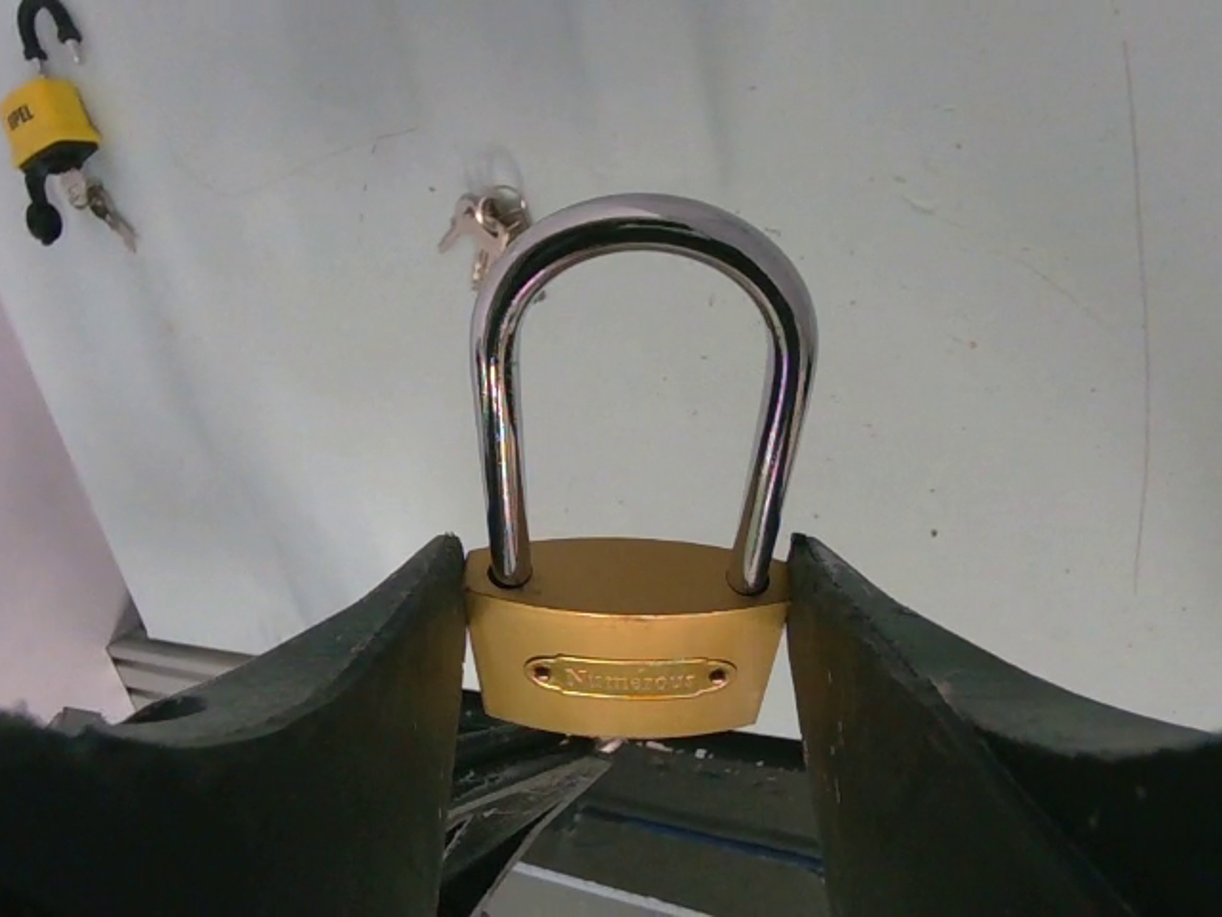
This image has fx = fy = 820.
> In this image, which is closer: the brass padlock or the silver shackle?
silver shackle
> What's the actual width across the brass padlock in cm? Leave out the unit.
4.9
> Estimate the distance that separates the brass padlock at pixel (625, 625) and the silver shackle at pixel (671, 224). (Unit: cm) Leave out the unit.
6.7
